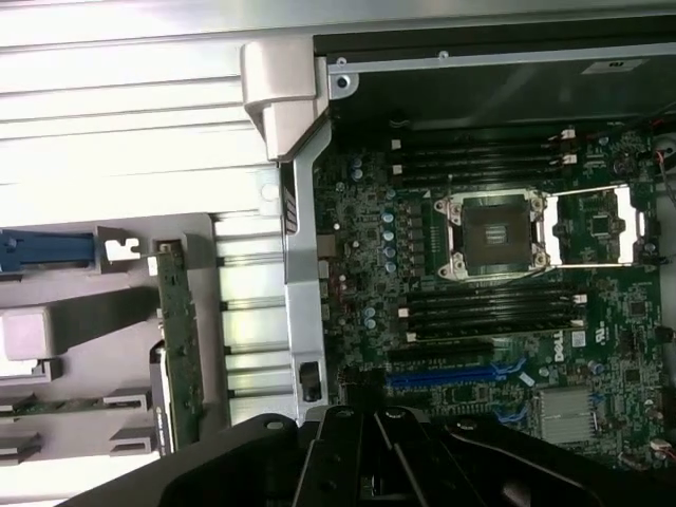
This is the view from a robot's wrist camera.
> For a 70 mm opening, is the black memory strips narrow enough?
yep
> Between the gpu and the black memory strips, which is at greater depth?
It's the black memory strips.
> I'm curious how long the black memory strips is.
Best guess, 156 mm.
